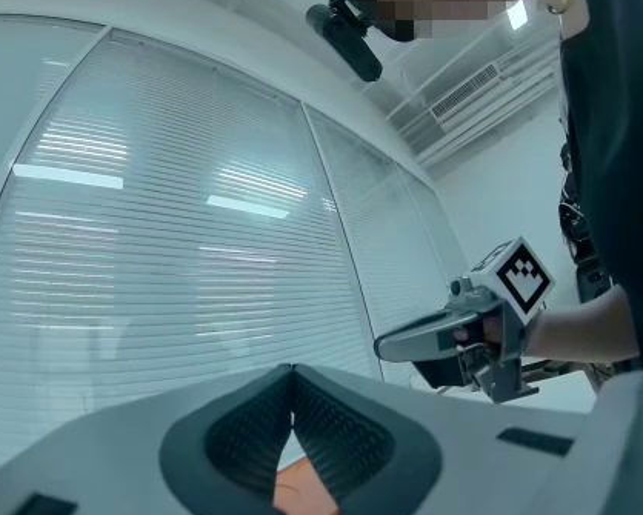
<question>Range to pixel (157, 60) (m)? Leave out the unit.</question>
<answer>0.612</answer>
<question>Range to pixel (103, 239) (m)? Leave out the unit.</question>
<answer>0.369</answer>
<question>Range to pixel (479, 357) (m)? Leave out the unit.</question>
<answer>0.213</answer>
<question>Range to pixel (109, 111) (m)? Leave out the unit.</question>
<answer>0.435</answer>
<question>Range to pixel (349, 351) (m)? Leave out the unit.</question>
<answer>0.749</answer>
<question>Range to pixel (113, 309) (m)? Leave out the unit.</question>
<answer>0.348</answer>
